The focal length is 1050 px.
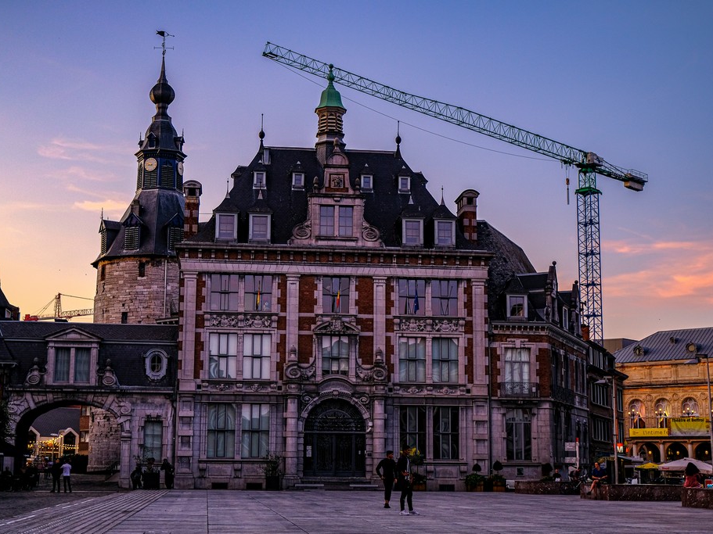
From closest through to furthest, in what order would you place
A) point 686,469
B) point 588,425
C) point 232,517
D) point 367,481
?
point 232,517
point 686,469
point 367,481
point 588,425

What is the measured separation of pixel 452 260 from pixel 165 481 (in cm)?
2170

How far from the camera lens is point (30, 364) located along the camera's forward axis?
61846 millimetres

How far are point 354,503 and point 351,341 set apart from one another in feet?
77.9

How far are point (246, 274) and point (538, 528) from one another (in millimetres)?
39431

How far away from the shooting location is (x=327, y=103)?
7454 centimetres

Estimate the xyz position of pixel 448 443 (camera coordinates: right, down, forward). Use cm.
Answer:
(557, 1067, 6317)

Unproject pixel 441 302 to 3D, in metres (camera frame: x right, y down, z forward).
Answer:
(5.20, 2.17, 64.39)

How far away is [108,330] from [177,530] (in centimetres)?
4200

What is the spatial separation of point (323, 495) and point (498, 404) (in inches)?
681

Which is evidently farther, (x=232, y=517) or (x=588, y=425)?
(x=588, y=425)

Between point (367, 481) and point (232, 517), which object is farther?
point (367, 481)

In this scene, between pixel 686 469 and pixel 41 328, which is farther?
pixel 41 328

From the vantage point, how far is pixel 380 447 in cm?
6099

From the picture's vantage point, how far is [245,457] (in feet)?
201

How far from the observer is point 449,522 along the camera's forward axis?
1089 inches

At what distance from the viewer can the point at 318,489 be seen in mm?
59790

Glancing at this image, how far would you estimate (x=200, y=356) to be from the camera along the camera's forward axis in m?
61.7

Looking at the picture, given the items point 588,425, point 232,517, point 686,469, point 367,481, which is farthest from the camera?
point 588,425

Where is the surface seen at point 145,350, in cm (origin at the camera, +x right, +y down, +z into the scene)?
(-1276, 507, 6321)

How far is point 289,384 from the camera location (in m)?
61.2

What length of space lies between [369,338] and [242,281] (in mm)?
8407

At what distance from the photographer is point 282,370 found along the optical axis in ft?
204
